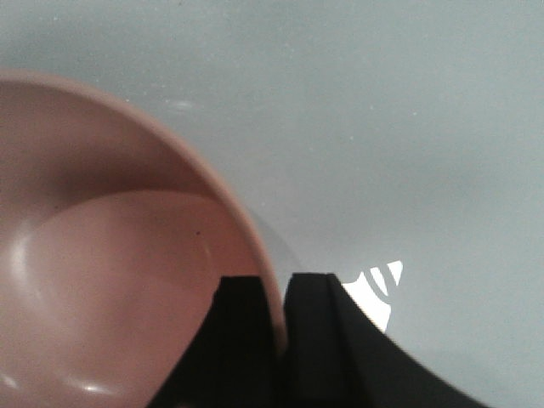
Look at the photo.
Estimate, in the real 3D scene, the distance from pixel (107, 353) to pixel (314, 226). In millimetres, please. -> 95 mm.
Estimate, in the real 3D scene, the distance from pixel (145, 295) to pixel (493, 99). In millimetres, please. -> 156 mm.
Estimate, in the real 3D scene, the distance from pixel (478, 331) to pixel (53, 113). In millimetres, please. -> 180 mm.
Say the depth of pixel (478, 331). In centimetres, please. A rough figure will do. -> 18 cm.
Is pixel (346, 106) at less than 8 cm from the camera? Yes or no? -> No.
